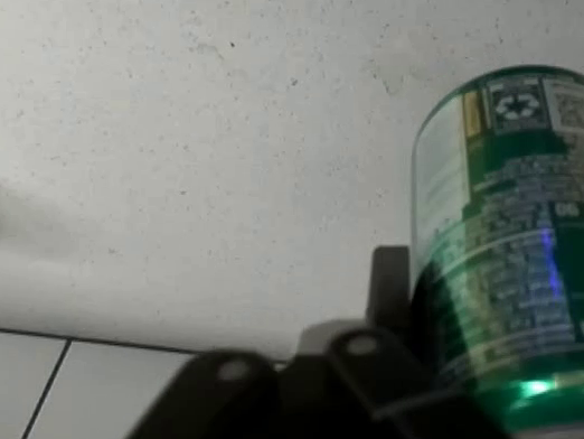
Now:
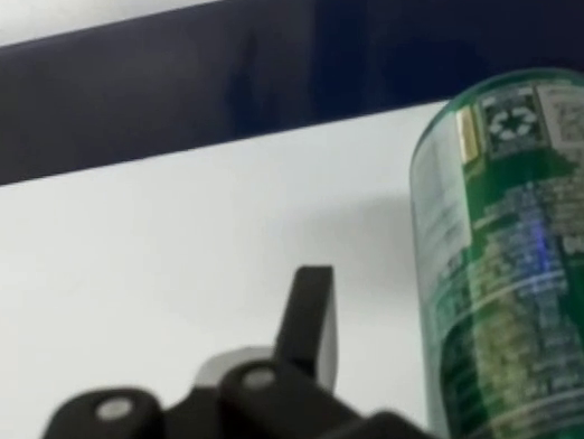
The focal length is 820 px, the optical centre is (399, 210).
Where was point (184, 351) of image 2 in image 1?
out of view
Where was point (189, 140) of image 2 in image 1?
out of view
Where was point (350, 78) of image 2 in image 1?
out of view
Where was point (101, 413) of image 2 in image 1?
on the gripper
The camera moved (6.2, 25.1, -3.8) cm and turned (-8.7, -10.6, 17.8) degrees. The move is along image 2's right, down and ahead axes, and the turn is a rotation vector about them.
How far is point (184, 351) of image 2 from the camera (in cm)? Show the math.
Same point in image 1: out of view, so can't triangulate
Depth ≈ 23.4 cm
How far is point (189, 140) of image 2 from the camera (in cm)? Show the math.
Same point in image 1: out of view, so can't triangulate
Depth ≈ 19.2 cm
